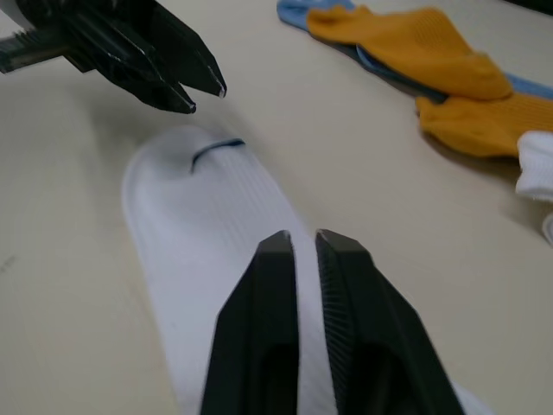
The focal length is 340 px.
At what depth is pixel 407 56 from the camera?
256 mm

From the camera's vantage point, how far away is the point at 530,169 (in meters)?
0.170

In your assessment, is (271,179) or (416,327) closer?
(416,327)

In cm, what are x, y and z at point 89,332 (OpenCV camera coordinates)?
(-7.3, 4.9, 13.2)

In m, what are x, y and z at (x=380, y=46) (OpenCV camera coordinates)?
(0.085, -0.130, 0.272)

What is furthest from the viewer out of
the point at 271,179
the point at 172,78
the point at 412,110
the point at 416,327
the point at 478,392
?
the point at 412,110

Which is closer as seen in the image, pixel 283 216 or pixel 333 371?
pixel 333 371

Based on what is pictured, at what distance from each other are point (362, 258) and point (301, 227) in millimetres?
92

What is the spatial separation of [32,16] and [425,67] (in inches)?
9.41

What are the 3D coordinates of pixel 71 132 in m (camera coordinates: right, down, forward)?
(-0.131, -0.048, 0.216)

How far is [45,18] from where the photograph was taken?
160mm

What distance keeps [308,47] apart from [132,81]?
0.199 m

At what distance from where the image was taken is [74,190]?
0.182 m

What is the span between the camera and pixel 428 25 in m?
0.273

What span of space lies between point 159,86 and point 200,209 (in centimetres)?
6.1

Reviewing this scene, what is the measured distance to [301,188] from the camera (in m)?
0.186

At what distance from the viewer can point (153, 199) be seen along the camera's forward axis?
0.176 m

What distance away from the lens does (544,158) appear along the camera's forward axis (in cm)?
17.7

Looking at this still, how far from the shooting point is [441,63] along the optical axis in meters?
0.237

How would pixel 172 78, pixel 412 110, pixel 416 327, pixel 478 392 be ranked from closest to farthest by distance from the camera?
pixel 416 327 → pixel 478 392 → pixel 172 78 → pixel 412 110

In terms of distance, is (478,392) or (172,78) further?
(172,78)

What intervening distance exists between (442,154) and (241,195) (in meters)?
0.129

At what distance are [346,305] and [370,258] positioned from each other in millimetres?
15
